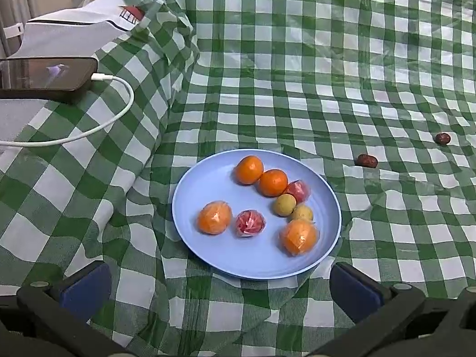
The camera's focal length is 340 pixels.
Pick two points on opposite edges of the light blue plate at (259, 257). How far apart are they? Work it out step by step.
Actual size: about 19.8 cm
Edge pixels: (172, 214), (341, 214)
Size in the image = 341 - 172 = 169 px
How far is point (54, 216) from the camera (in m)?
0.247
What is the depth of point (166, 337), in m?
0.270
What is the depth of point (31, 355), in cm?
5.5
